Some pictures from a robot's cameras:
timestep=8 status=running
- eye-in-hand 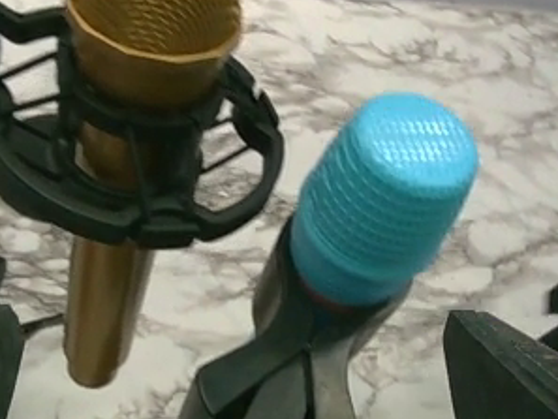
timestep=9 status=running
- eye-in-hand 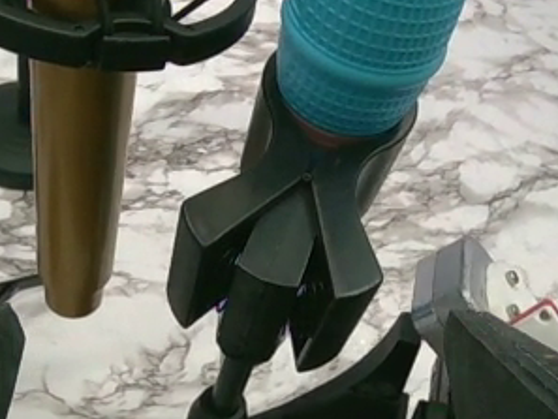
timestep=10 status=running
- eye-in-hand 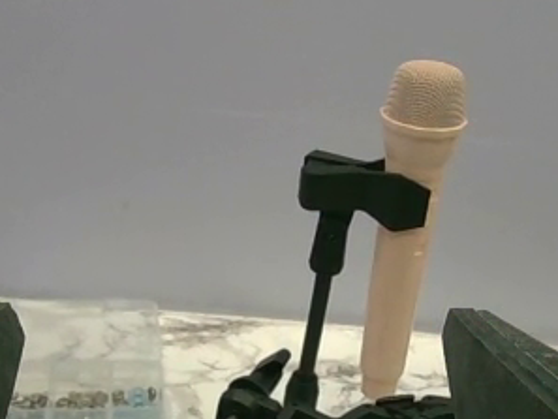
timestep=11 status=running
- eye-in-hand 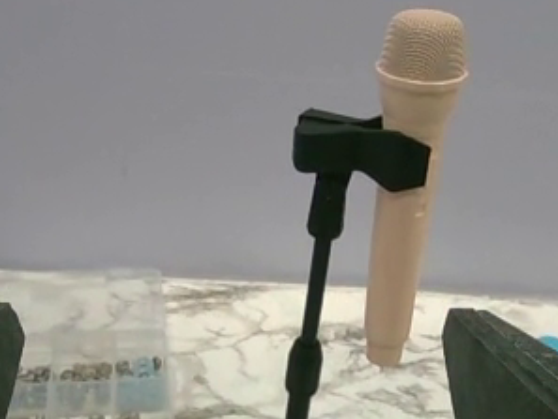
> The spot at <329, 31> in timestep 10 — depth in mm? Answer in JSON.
{"estimate_mm": 704}
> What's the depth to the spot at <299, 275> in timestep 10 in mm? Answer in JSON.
{"estimate_mm": 824}
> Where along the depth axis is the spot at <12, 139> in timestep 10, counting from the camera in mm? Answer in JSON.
{"estimate_mm": 742}
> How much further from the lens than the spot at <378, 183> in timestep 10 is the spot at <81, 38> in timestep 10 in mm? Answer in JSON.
{"estimate_mm": 260}
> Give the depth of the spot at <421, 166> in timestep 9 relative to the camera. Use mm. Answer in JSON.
{"estimate_mm": 666}
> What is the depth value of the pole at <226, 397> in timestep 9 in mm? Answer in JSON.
{"estimate_mm": 273}
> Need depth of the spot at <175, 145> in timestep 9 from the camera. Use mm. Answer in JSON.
{"estimate_mm": 604}
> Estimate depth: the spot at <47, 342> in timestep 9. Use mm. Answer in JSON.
{"estimate_mm": 453}
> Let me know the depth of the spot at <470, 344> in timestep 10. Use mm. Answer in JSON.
{"estimate_mm": 131}
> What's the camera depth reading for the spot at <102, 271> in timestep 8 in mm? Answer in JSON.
{"estimate_mm": 277}
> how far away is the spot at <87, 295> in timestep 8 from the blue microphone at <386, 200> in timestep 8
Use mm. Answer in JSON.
{"estimate_mm": 148}
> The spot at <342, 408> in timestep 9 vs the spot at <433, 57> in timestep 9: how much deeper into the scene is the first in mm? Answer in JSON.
{"estimate_mm": 143}
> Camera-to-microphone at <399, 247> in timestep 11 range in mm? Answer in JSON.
{"estimate_mm": 450}
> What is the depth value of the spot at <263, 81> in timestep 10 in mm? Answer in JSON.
{"estimate_mm": 724}
